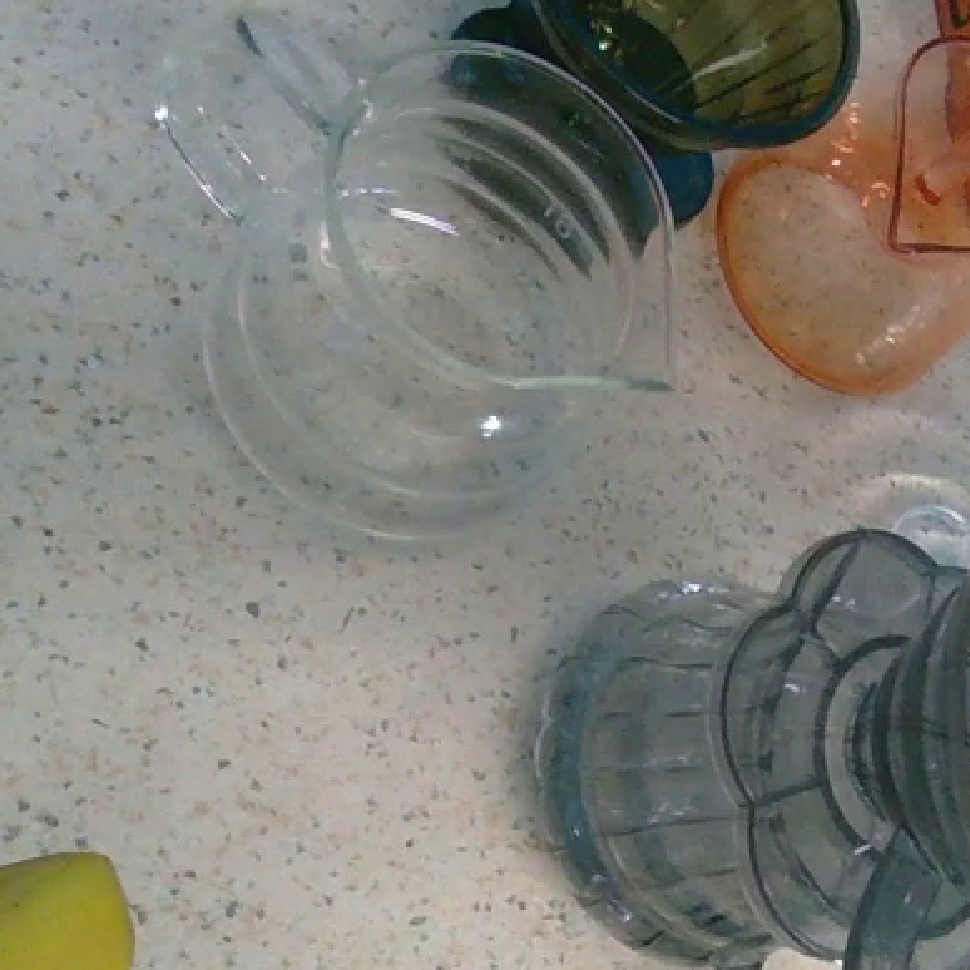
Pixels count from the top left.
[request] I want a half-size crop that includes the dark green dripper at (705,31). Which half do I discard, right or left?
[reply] Left.
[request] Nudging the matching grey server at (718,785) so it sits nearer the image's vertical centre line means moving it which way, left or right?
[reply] Left.
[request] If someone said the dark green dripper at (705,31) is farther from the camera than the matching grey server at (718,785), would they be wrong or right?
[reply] Right.
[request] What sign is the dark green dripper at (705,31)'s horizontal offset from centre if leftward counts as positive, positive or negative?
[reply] Negative.
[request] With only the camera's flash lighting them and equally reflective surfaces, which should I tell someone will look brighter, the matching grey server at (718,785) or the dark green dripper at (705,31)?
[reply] The matching grey server.
